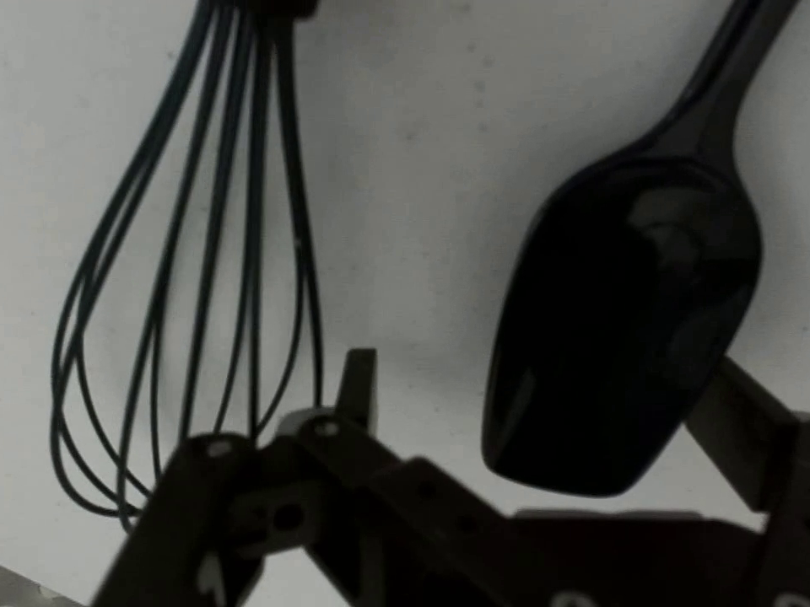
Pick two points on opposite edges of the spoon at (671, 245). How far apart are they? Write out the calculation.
Actual size ≈ 4.7 cm
Edges: (546, 201), (758, 277)
Apparent size = sqrt((758 - 546)^2 + (277 - 201)^2) = 225 px
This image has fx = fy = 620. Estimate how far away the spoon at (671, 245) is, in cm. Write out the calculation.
Distance = focal length * actual size / apparent size = 620 * 4.7 / 225 = 13.0 cm
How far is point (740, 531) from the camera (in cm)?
9.4
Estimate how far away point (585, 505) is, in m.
0.204
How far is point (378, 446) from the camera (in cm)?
11.1
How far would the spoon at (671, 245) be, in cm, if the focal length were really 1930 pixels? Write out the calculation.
Distance = focal length * actual size / apparent size = 1930 * 4.7 / 225 = 40.3 cm
